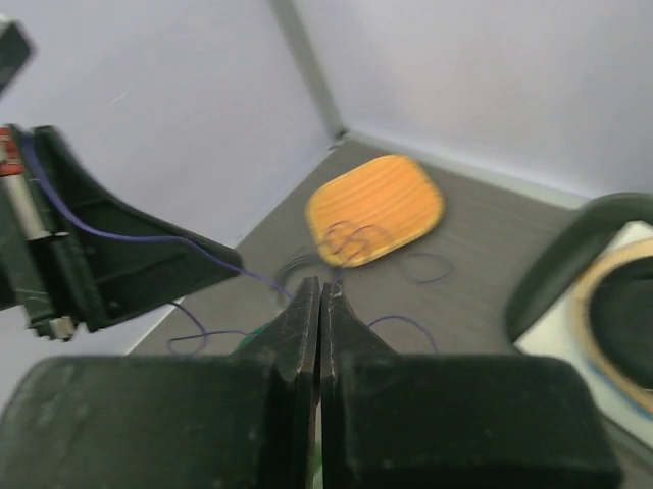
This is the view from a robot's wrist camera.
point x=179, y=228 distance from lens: 22.0 centimeters.
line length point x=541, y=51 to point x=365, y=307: 37.4 centimeters.
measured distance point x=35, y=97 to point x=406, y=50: 50.6 centimeters.
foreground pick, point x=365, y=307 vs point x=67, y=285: Point x=67, y=285.
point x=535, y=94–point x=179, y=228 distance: 45.8 centimeters.
